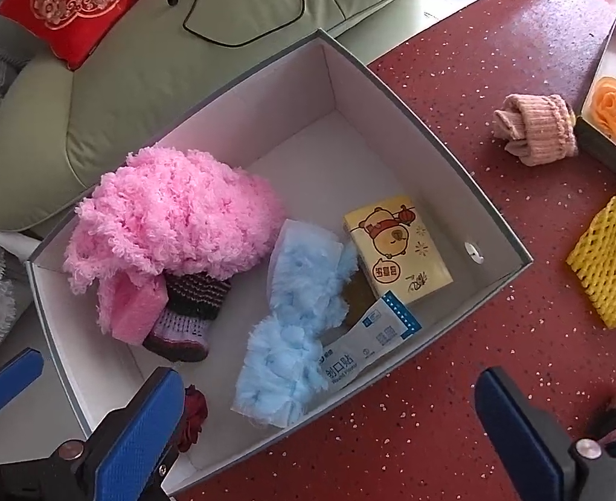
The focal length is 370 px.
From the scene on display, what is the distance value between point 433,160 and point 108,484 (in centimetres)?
21.6

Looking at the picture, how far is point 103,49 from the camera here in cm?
60.6

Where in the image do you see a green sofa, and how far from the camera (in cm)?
[157, 67], 52.6 cm

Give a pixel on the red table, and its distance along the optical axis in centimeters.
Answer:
[398, 491], 23.4 centimeters

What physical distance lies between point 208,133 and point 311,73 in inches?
3.55

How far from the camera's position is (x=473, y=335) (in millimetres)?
252

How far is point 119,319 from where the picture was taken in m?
0.228

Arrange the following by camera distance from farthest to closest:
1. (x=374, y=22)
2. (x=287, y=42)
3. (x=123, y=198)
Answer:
1. (x=374, y=22)
2. (x=287, y=42)
3. (x=123, y=198)

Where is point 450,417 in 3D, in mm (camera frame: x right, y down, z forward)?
(104, 123, 240)

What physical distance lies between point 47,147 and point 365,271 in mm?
624

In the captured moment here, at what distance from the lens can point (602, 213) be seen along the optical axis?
0.742 feet

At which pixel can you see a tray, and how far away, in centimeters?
(604, 146), 23.8 centimeters

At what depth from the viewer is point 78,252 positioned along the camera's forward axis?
20.4cm

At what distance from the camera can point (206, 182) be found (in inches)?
8.88

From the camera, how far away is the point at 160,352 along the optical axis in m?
0.250

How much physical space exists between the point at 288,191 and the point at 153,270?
0.450 feet

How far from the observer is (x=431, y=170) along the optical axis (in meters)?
0.220

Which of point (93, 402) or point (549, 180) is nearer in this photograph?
point (93, 402)

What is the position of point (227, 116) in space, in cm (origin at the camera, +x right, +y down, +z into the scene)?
(-5.9, -9.7, 25.4)

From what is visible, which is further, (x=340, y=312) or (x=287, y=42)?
(x=287, y=42)

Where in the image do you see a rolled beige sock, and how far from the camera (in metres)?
(537,128), 0.231 metres
